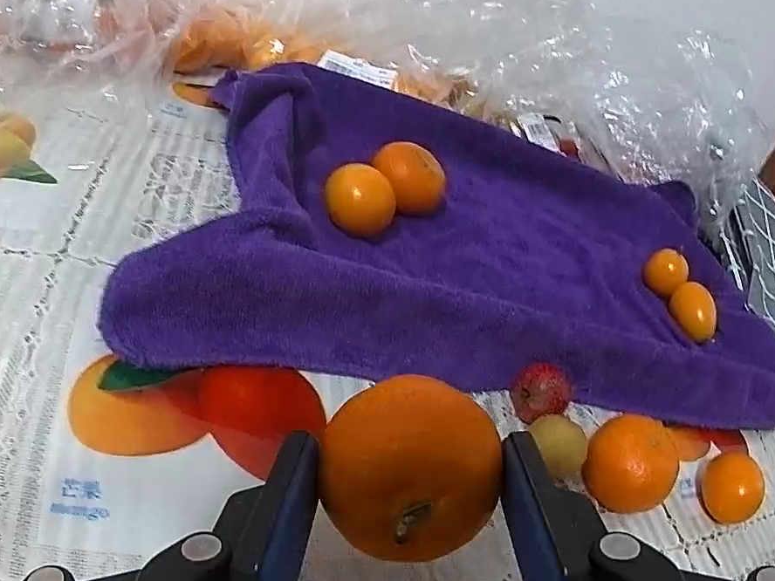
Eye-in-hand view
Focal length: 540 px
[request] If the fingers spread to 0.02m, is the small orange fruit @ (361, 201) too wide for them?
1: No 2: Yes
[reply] 2: Yes
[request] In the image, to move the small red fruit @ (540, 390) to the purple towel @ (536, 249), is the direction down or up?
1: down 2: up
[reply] 2: up
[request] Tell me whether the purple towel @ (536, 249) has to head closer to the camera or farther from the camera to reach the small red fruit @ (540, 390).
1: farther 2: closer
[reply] 2: closer
